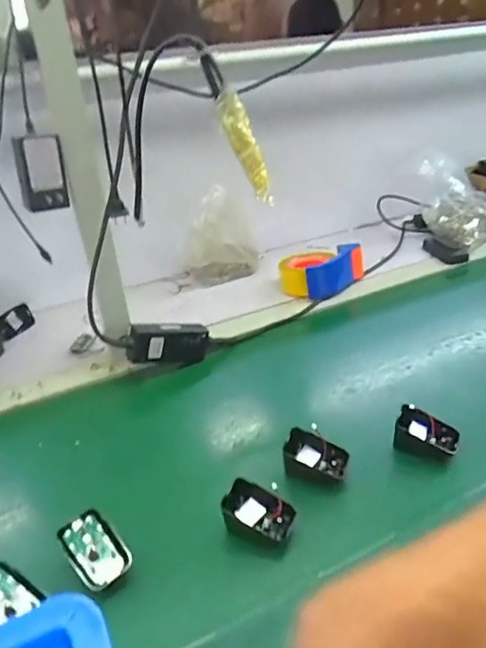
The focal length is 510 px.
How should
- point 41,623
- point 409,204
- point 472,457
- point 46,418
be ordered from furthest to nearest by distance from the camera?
1. point 472,457
2. point 409,204
3. point 46,418
4. point 41,623

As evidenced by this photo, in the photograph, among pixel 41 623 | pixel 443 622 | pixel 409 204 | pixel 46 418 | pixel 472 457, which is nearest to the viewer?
pixel 443 622

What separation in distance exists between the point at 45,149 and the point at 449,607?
1.903 ft

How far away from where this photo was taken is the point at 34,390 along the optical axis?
0.715 m

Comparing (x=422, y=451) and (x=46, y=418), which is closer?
(x=422, y=451)

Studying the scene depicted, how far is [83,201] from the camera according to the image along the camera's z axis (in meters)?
0.628

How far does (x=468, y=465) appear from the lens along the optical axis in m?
1.337

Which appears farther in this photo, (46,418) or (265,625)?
(46,418)

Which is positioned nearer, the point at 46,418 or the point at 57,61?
the point at 57,61

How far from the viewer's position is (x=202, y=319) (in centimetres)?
93.6

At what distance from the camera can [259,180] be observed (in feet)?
1.016

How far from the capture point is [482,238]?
1051mm

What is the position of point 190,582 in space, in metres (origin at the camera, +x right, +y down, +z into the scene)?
(-0.062, 0.307, 0.602)

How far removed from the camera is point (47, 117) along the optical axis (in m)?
0.583

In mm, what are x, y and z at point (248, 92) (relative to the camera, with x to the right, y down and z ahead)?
(16, -648, 1419)

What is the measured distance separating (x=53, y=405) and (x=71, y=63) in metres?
0.401

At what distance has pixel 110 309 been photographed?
69.1cm

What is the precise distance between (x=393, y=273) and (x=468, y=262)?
0.155 m

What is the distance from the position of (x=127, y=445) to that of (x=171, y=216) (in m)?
0.588

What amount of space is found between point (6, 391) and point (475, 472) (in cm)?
117.2

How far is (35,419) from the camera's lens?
629 mm

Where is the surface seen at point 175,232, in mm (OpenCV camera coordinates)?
(-148, -201, 1117)
